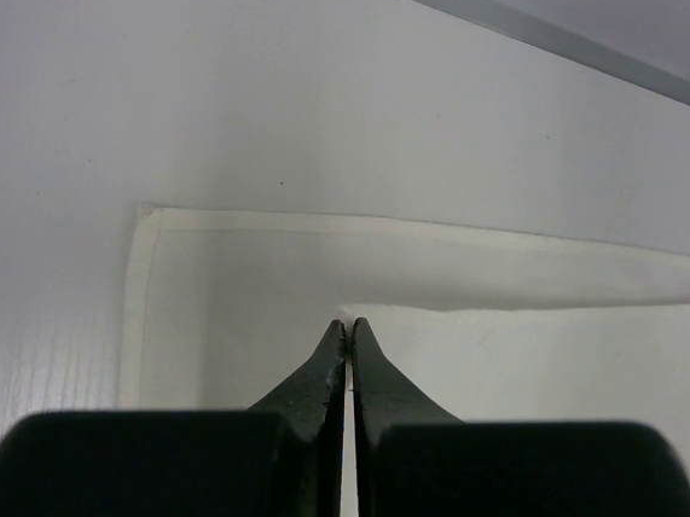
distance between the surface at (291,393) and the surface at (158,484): 6 cm
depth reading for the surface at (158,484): 3 cm
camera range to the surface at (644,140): 36 cm
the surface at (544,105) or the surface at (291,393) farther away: The surface at (544,105)
